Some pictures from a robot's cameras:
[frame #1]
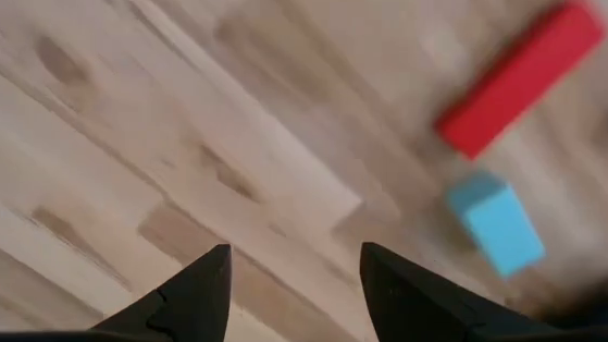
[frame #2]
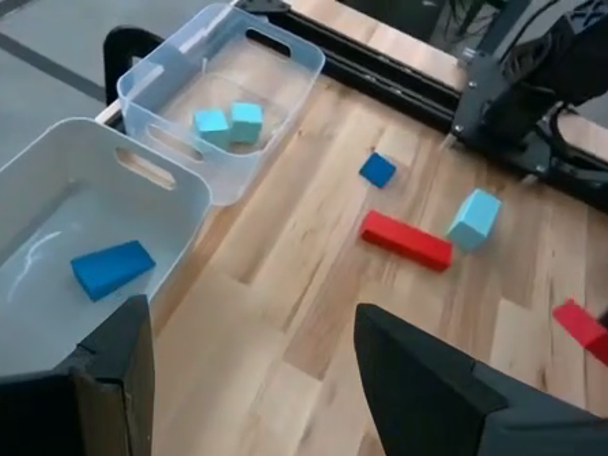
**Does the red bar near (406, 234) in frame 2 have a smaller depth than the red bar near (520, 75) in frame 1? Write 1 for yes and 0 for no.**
0

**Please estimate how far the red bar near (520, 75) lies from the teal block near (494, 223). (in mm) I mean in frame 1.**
around 86 mm

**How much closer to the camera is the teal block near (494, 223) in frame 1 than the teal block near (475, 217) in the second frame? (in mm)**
232 mm

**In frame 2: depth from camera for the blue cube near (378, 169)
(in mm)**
around 481 mm

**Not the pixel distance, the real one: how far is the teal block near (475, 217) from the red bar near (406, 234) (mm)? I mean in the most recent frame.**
around 78 mm

